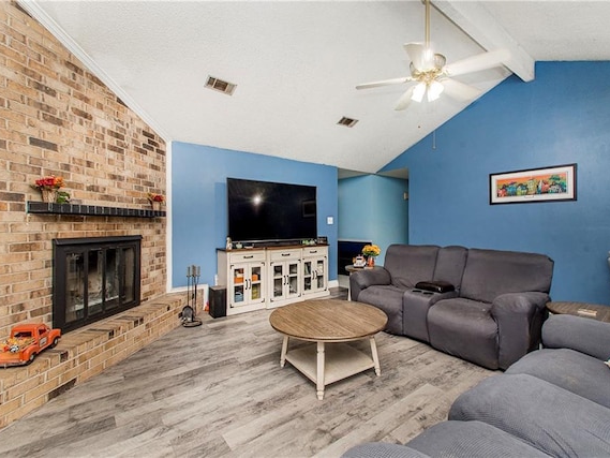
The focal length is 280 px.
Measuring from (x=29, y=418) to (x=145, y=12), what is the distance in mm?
2850

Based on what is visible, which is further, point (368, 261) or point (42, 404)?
point (368, 261)

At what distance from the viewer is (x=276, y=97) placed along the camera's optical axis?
11.1ft

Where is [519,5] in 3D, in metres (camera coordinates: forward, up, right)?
(2.30, 1.87, 1.80)

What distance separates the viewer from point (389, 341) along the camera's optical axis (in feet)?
9.19

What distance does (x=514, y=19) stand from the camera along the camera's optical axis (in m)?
2.53

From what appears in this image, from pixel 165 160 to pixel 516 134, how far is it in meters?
4.71

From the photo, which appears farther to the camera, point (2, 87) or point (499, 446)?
point (2, 87)

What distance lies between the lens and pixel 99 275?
2697 mm

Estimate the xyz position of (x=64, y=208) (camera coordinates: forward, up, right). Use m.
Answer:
(2.21, 0.16, -1.82)

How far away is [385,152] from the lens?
5.11m

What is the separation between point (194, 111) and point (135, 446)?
10.4 feet

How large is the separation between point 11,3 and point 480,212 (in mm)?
5225

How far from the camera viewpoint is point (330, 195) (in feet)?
17.3

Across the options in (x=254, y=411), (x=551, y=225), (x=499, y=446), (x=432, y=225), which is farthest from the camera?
(x=432, y=225)

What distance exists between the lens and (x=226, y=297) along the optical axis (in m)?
3.70

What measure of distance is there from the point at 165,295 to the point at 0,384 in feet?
6.33

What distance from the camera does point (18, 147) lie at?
2.02 m

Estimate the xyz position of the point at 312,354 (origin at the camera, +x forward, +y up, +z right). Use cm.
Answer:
(235, -105, 7)

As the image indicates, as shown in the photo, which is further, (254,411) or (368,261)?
(368,261)

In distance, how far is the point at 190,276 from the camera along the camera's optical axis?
12.0 feet

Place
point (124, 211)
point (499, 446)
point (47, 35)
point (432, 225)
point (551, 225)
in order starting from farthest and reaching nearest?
point (432, 225), point (551, 225), point (124, 211), point (47, 35), point (499, 446)

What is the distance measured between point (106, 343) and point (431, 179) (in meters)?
4.80
